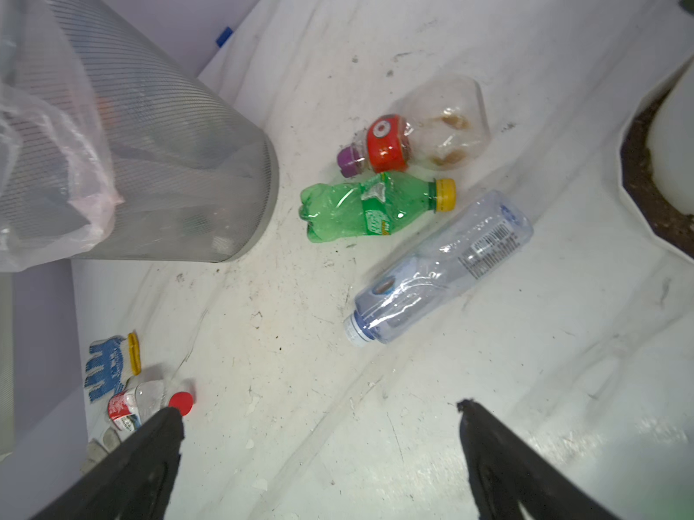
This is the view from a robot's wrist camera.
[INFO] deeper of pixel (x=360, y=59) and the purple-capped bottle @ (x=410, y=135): pixel (x=360, y=59)
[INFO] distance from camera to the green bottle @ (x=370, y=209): 31.6 centimeters
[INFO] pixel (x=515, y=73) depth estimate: 29.2 centimeters
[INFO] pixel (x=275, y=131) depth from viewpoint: 41.7 centimeters
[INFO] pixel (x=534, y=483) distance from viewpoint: 6.8 centimeters
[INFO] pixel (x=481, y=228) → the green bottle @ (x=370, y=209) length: 11.2 centimeters
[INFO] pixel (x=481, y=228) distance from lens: 24.5 centimeters
